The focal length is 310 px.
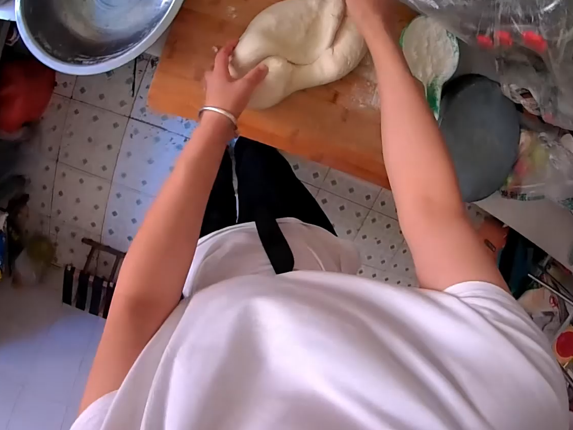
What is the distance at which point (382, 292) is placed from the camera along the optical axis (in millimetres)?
249

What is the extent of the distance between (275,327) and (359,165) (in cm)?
41.0

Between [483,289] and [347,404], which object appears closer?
[347,404]

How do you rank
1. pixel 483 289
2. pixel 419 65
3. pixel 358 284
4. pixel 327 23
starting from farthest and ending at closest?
pixel 419 65, pixel 327 23, pixel 358 284, pixel 483 289

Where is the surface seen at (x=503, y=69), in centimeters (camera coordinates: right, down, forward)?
(45.3, -29.5, 48.0)

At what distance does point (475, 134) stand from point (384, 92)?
317 millimetres

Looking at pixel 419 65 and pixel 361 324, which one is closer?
pixel 361 324

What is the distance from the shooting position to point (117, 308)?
27.9cm

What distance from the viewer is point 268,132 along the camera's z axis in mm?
520

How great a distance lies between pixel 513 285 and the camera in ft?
4.704

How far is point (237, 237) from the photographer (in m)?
0.442

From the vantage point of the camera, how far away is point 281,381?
18.8cm

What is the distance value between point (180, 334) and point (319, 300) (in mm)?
121

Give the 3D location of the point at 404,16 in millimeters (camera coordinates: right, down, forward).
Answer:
(220, -362, 461)

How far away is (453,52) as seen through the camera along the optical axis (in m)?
0.454

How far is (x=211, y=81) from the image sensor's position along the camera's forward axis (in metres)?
0.376

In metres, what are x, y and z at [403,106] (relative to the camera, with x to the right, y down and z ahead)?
(0.140, -0.128, 0.338)

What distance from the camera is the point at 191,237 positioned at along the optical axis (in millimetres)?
350

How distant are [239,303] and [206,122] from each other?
0.687ft

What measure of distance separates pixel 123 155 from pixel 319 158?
3.262 ft

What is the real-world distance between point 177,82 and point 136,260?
0.975 feet

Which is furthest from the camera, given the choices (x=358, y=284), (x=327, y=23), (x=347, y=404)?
(x=327, y=23)

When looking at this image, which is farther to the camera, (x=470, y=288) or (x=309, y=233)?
(x=309, y=233)
